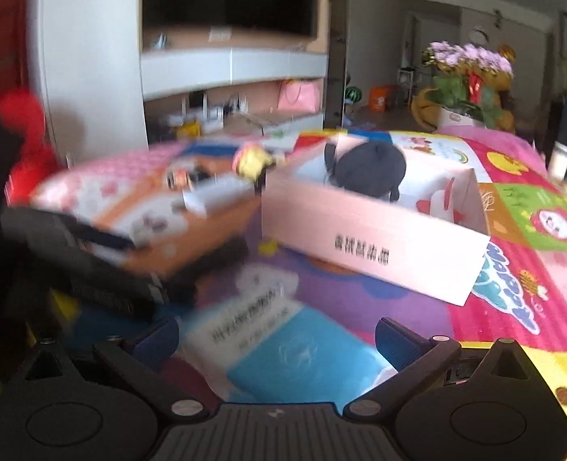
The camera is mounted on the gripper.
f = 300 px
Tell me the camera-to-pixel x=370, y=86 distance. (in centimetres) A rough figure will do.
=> About 392 cm from the camera.
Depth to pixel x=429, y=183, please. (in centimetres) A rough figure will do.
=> Depth: 37 cm.
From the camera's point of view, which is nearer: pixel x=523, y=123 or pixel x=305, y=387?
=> It looks like pixel x=305, y=387 is nearer.
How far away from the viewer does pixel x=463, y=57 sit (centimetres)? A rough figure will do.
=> About 93 cm.
